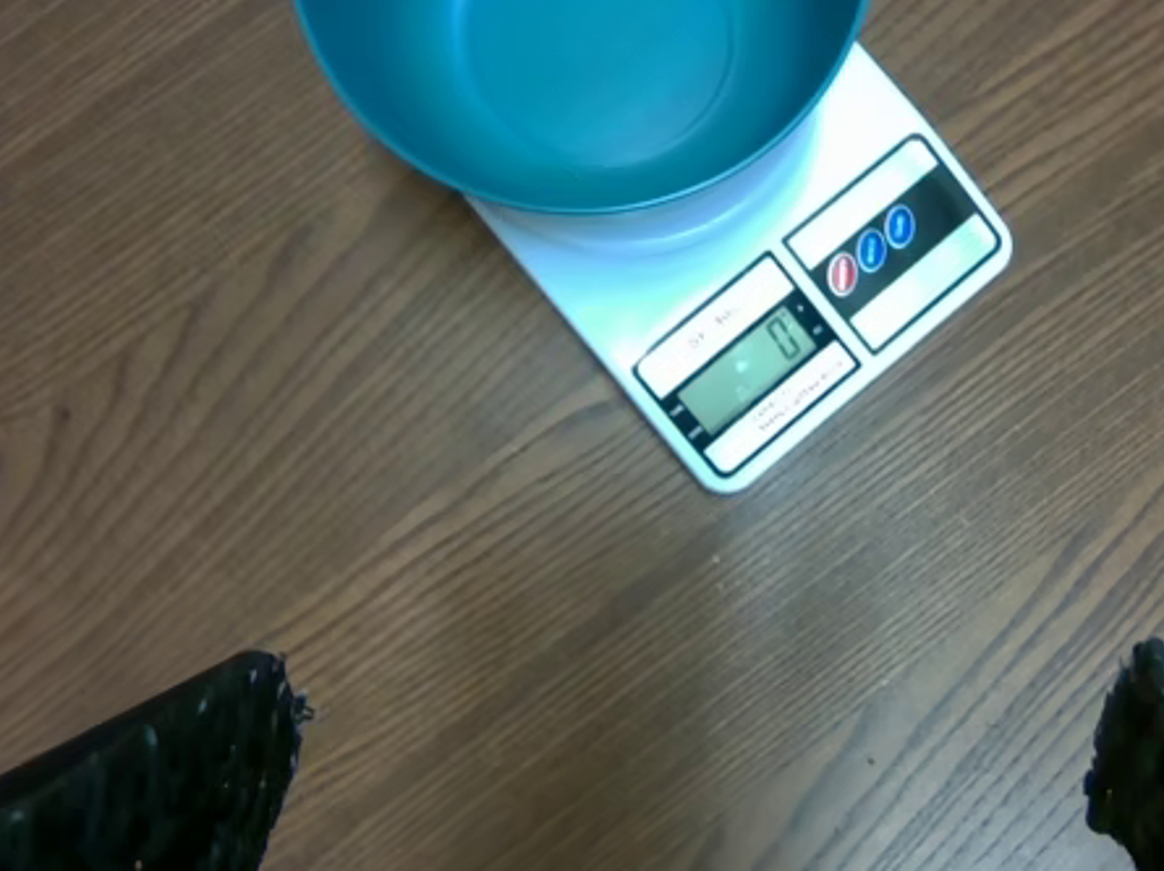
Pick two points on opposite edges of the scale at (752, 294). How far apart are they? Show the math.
Physical span ≈ 15.1 cm
Edges: (597, 354), (907, 100)
Apparent span = √((907 - 597)² + (354 - 100)²) = 401 px
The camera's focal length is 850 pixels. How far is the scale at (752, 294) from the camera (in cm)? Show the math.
Distance from the camera = focal length × physical span / apparent span = 850 × 15.1 / 401 = 32.0 cm
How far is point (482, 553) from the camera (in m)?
0.33
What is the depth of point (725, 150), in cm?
28.3
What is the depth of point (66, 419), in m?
0.32
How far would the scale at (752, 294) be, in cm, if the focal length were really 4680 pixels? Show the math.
Distance from the camera = focal length × physical span / apparent span = 4680 × 15.1 / 401 = 176.2 cm
